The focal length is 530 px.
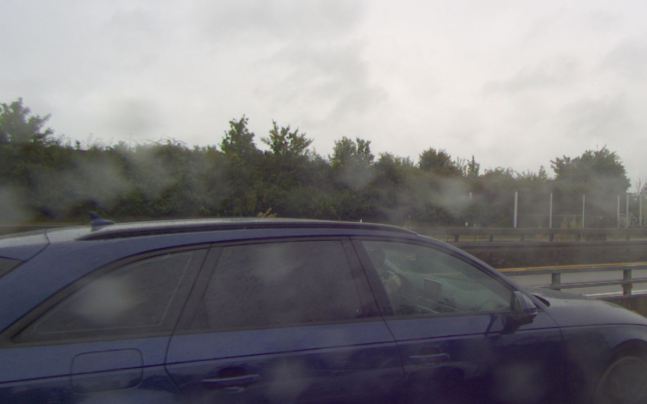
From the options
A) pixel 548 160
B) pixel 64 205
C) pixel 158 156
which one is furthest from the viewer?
pixel 548 160

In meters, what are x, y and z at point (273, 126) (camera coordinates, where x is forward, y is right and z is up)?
(41.78, -3.73, 5.55)

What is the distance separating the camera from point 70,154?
3510cm

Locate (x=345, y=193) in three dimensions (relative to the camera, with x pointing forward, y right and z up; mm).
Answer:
(42040, 1777, 638)

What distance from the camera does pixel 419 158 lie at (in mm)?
55737

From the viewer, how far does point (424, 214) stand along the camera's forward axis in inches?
1753

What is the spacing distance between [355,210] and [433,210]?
755cm

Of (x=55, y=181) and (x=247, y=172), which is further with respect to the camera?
(x=247, y=172)

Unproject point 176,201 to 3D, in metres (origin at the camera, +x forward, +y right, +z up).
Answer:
(36.82, -9.63, 0.02)

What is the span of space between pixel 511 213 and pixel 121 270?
155 feet

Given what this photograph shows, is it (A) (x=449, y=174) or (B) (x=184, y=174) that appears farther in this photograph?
(A) (x=449, y=174)

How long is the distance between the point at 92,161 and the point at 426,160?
3233 centimetres

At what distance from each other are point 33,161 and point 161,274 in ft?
119

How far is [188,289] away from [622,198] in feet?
183

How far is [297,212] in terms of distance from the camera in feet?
131

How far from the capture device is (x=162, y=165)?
3809 centimetres

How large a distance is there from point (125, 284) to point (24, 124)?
3742 cm

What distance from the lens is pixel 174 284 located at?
2.27m

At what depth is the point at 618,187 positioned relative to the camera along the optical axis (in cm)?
5362

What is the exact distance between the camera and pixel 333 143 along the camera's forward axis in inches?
1723

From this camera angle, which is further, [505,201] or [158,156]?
[505,201]

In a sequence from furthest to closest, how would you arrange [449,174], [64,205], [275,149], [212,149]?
[449,174]
[212,149]
[275,149]
[64,205]

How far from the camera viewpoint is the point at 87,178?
3455 cm
